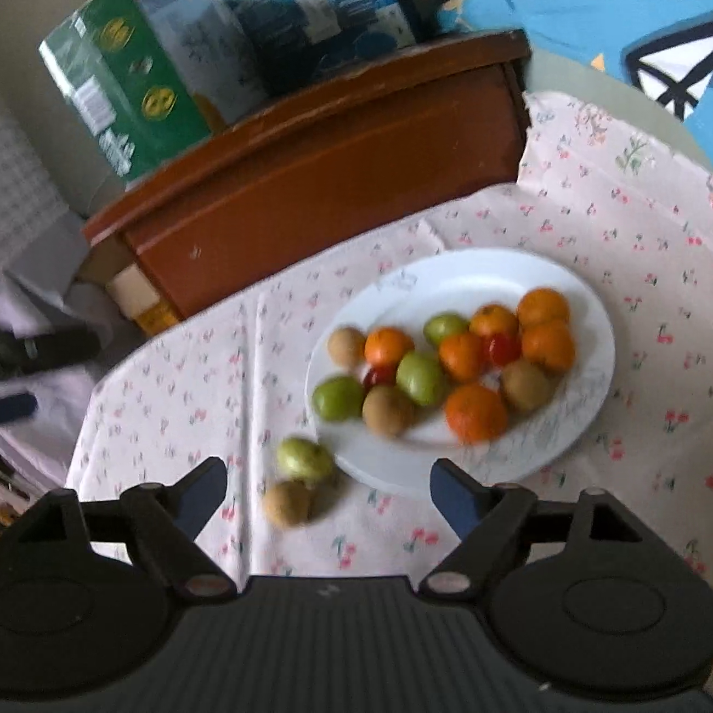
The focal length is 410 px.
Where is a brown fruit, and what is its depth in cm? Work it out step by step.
Location: (287, 502)
Edge pixels: (261, 504), (313, 504)
Span in pixels = 313 - 261 = 52 px
Physical span ≈ 2.9 cm
Distance = focal length × physical span / span in pixels = 410 × 2.9 / 52 = 22.9 cm
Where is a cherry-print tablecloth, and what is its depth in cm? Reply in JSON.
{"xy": [662, 273], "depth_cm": 21.6}
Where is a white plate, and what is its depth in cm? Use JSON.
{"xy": [442, 279], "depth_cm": 30.6}
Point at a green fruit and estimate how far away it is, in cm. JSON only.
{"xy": [304, 459], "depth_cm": 22.9}
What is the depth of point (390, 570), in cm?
18.5
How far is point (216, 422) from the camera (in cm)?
32.1
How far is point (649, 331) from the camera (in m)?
0.20
